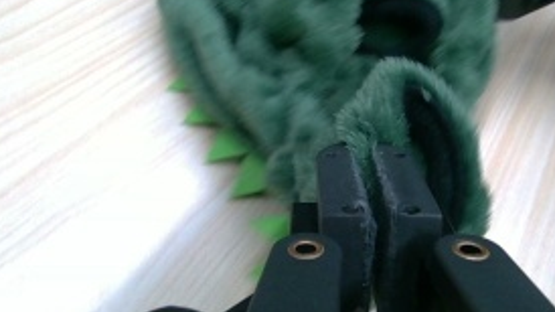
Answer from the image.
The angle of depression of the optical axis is 56 deg.
